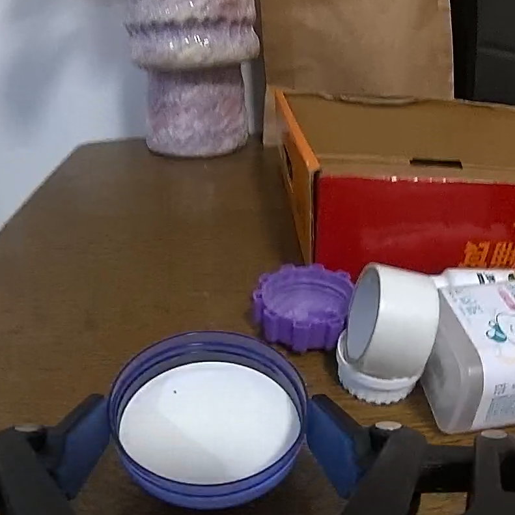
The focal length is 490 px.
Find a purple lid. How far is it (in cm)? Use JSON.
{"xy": [301, 307], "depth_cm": 23.2}
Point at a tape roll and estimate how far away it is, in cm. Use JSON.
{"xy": [392, 320], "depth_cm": 17.5}
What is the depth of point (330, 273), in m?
0.250
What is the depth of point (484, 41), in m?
0.386
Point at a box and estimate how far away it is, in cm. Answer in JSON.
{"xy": [474, 203], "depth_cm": 23.1}
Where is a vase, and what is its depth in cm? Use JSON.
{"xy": [191, 47], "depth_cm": 40.8}
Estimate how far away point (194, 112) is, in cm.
46.0
